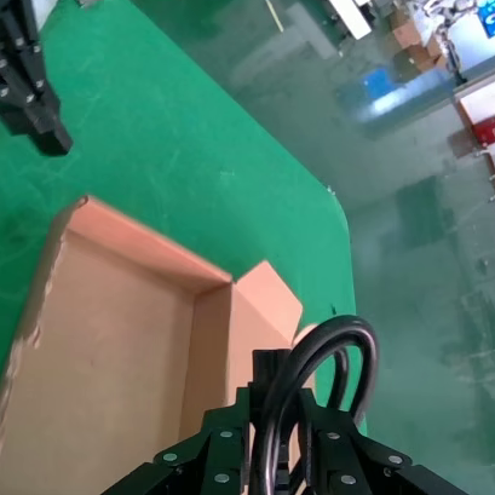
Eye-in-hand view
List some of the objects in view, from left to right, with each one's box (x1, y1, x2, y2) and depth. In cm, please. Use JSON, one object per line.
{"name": "small cardboard box", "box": [388, 10, 422, 50], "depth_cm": 529.1}
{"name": "small cardboard box", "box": [405, 36, 447, 73], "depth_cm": 564.8}

